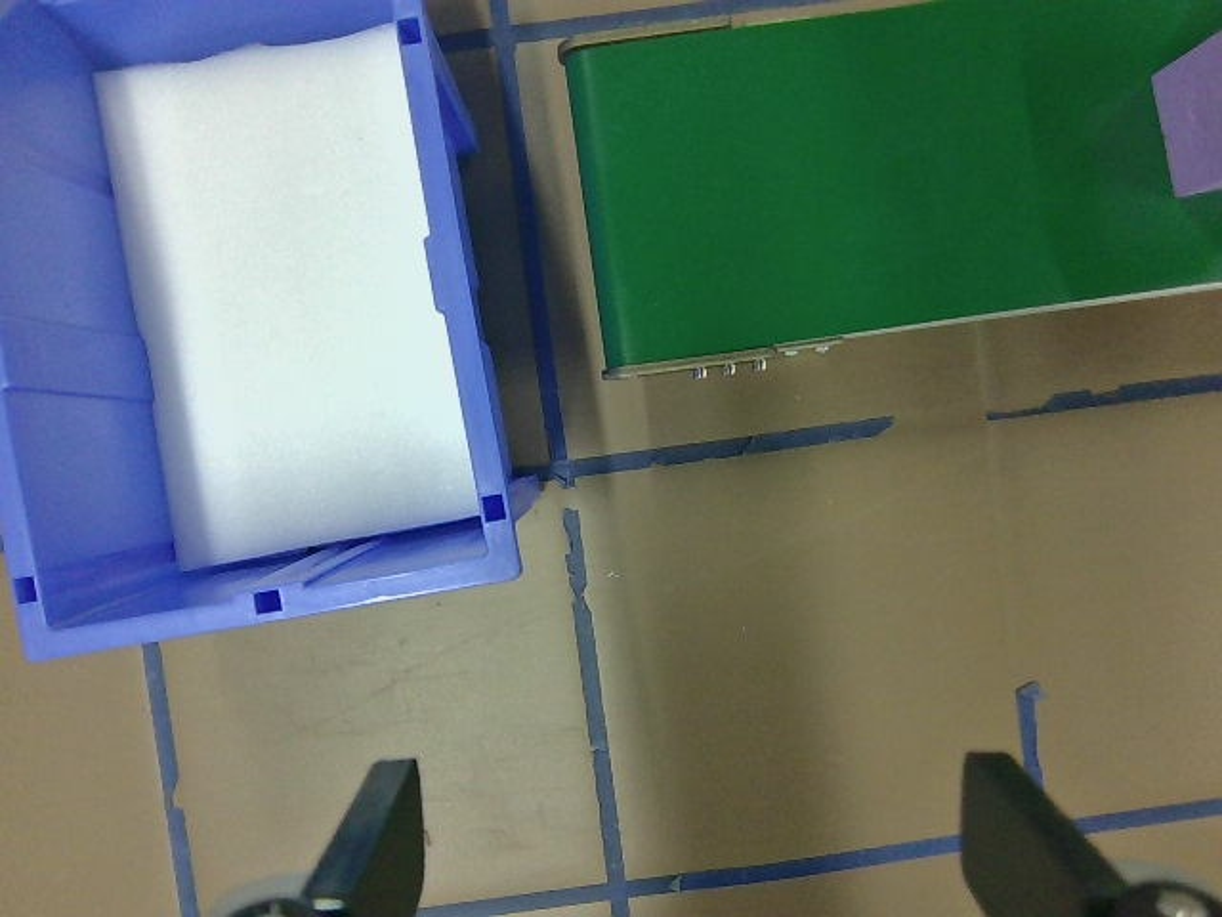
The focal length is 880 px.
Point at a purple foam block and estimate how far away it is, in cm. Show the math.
Position in the image: (1186, 85)
Edges: (1187, 54), (1187, 195)
Size in pixels = 195 − 54 = 141 px
True size ≈ 6.1 cm
Distance = focal length × true size ÷ size in pixels = 880 × 6.1 ÷ 141 = 38.1 cm
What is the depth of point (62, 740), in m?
0.50
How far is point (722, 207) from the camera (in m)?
0.41
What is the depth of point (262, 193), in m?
0.45
